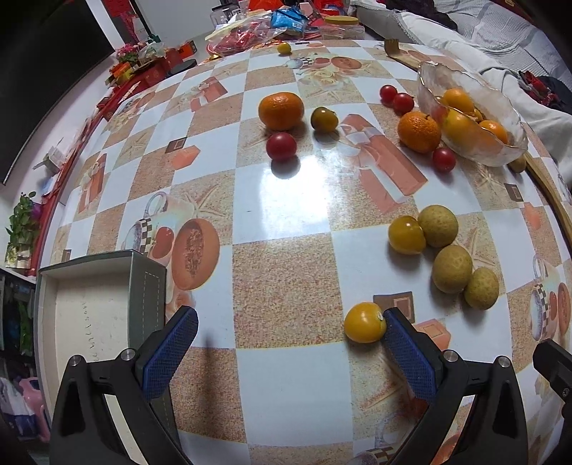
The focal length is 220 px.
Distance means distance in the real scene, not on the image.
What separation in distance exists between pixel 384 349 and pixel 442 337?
1.52 inches

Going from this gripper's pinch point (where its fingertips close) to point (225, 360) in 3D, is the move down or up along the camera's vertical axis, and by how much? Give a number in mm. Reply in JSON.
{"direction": "down", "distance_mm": 35}

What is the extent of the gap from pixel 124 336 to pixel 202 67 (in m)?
0.429

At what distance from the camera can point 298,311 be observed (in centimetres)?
12.1

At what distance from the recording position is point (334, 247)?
13.1 cm

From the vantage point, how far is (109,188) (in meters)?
0.198

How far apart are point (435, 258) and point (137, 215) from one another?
0.780ft

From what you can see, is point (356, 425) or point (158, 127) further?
point (158, 127)

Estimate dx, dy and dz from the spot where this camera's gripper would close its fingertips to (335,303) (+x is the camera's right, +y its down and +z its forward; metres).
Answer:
(0.027, -0.001, -0.011)

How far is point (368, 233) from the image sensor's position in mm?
131

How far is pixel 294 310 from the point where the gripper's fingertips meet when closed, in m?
0.010

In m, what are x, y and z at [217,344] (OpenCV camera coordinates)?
(-0.043, 0.061, 0.120)

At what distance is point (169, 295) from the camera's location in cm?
13.6

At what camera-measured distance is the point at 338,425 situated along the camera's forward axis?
92mm

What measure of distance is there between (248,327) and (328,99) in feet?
0.707

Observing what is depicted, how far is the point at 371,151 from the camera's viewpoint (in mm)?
154

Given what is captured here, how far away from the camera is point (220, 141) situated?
185 mm

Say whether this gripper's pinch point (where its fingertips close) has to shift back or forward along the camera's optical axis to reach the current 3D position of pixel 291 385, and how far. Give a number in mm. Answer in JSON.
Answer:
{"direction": "back", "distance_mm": 25}

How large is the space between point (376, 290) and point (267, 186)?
10.2 centimetres

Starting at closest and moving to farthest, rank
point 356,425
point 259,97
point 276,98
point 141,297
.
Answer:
point 356,425 < point 141,297 < point 276,98 < point 259,97

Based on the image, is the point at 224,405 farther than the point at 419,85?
No

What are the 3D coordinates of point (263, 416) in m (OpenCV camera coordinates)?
(-0.014, 0.100, 0.100)

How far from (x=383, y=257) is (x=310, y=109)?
6.07 inches

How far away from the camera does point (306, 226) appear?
139 mm

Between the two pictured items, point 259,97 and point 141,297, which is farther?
point 259,97

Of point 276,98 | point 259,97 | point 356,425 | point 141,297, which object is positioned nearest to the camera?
point 356,425

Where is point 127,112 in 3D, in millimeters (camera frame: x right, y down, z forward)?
(-303, -249, 275)
